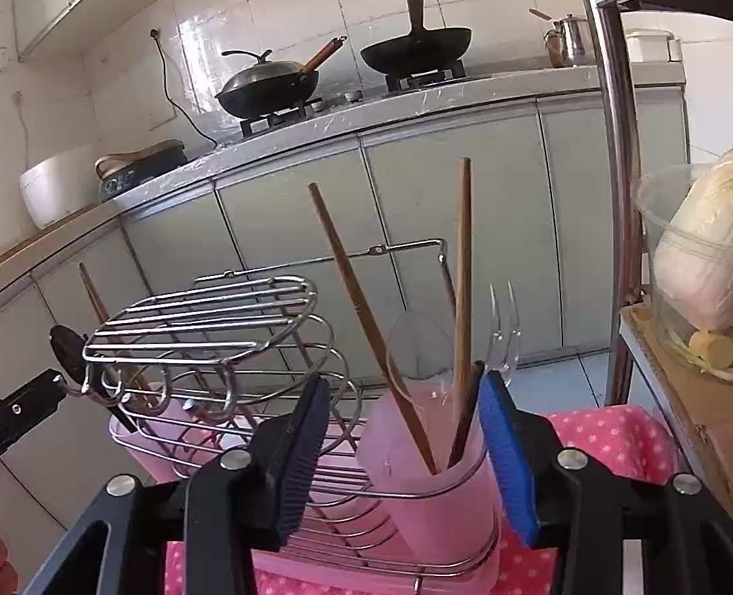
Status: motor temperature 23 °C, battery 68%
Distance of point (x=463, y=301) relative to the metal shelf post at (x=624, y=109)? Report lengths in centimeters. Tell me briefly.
The direct distance between the metal shelf post at (x=624, y=109) and point (x=463, y=301) works out to 32.6cm.
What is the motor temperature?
23 °C
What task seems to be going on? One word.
Tidying
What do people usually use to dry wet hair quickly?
A hair dryer
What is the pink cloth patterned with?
White polka dots
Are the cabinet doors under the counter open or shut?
The cabinet doors are shut.
